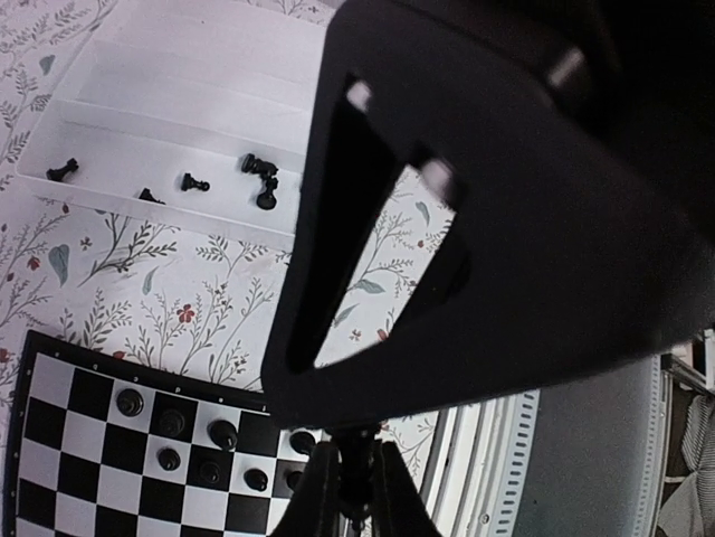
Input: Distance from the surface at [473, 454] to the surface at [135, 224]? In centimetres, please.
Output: Looks like 37.5 cm.
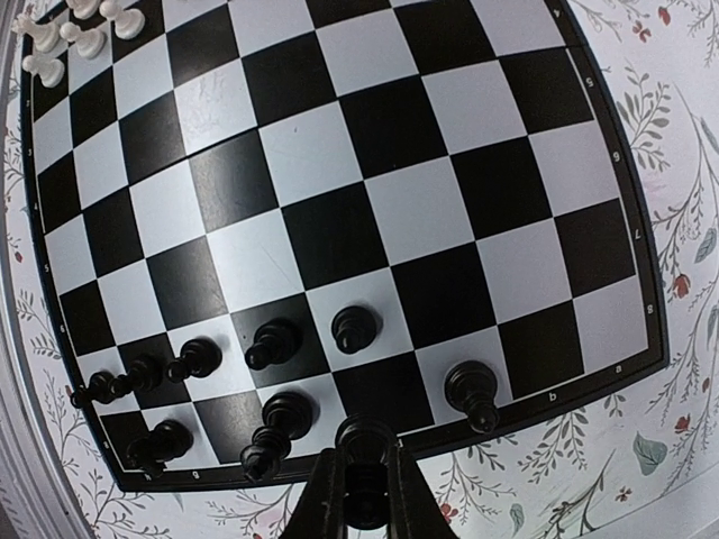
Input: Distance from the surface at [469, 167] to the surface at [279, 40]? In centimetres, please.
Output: Looks like 8.9 cm.
